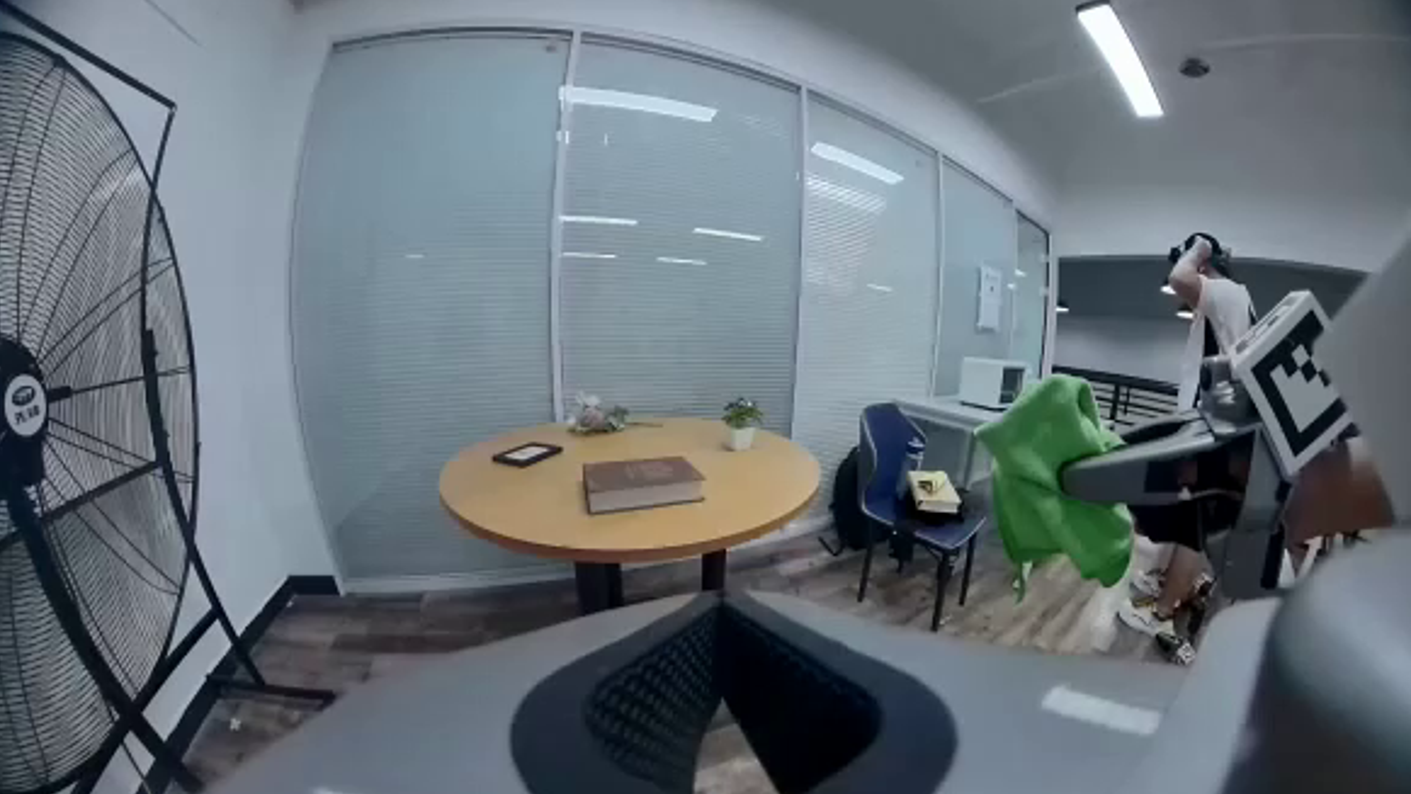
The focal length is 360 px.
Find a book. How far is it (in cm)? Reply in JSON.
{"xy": [644, 484], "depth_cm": 65.9}
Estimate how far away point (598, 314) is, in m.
1.36
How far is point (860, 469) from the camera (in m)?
1.37
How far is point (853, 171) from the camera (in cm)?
169.5
